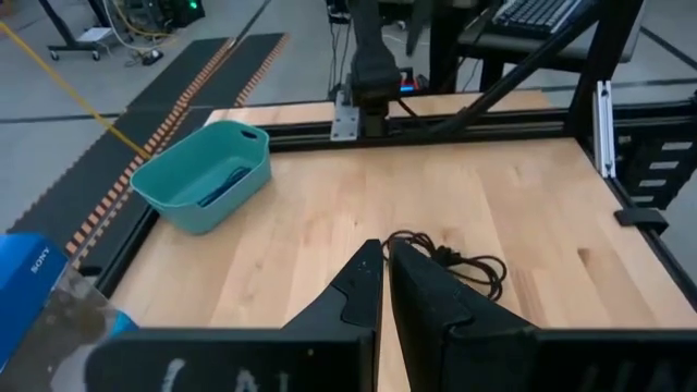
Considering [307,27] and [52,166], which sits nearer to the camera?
[52,166]

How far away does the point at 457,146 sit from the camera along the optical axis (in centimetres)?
64.0

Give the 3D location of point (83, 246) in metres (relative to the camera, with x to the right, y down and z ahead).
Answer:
(-1.320, 0.233, 1.719)

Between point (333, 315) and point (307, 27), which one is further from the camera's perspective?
point (307, 27)

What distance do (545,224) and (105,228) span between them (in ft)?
6.659

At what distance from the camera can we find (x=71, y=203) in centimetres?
197.3

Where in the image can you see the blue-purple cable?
[216, 190]

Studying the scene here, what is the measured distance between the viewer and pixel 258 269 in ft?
1.602

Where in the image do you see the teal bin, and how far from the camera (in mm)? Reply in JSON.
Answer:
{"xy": [175, 180], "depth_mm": 601}

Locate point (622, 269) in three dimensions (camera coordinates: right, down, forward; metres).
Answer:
(0.335, 0.087, 0.432)

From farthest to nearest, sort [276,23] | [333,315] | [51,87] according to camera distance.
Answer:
[276,23], [51,87], [333,315]

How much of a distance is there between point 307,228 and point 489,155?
34.0cm

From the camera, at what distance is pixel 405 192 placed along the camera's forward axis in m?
0.569

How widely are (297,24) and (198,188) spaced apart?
362.3 centimetres

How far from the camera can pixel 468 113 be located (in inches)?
24.37

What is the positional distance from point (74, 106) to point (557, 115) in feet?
11.580

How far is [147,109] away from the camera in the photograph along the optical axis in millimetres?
2703

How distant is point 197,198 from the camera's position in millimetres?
610

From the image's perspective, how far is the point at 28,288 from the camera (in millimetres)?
295
